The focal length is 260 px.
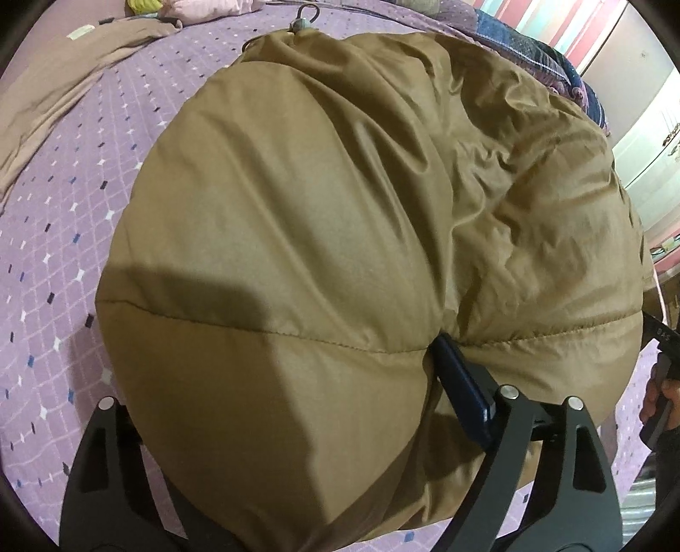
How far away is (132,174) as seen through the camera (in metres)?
0.17

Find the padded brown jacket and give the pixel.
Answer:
(361, 254)

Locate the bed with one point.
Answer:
[55, 271]

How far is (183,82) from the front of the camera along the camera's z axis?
0.793 ft

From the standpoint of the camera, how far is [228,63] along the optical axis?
0.901 feet

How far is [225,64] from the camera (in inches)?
10.74

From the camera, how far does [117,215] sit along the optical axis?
0.492 ft

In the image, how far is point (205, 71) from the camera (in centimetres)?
25.9

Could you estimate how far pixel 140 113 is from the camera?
205 millimetres
